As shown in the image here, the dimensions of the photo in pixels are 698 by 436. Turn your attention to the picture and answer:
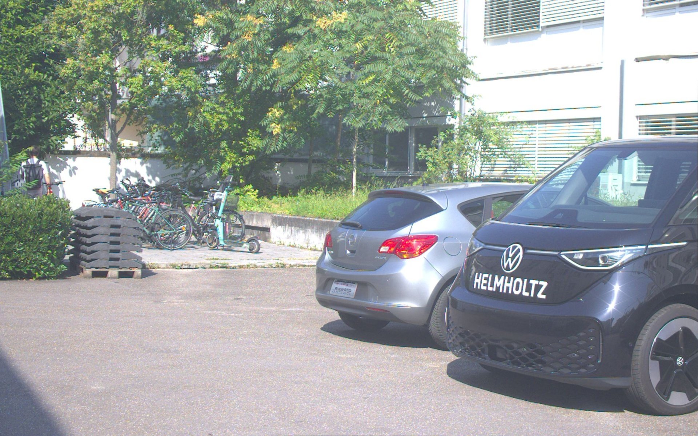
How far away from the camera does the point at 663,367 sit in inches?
316

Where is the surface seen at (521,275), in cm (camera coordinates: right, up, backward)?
(120, -42, -854)

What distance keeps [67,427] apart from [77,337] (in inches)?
151

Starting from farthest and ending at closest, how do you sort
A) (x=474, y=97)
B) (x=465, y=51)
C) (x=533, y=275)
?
(x=465, y=51) → (x=474, y=97) → (x=533, y=275)

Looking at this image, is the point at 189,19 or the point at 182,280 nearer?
the point at 182,280

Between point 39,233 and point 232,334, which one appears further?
point 39,233

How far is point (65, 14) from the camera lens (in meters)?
24.6

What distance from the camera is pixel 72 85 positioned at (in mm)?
29415

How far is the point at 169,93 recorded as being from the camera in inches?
1007

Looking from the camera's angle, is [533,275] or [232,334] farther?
[232,334]

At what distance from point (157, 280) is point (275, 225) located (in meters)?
7.59

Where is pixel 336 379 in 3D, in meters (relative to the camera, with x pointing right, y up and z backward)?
(-0.08, -1.22, -9.17)

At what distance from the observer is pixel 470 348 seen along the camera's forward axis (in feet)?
29.3

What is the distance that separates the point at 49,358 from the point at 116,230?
781 cm

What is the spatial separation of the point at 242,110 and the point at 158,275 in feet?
29.2

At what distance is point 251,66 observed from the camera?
25997mm

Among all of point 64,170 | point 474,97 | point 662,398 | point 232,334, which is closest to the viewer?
point 662,398

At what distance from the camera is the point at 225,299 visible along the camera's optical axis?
15353 mm

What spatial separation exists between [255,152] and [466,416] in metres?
20.2

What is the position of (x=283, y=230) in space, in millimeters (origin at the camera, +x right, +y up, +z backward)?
(-1246, -335, -24451)

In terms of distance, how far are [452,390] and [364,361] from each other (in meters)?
1.56

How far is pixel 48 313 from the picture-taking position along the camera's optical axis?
12.9 m

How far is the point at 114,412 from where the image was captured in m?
7.66
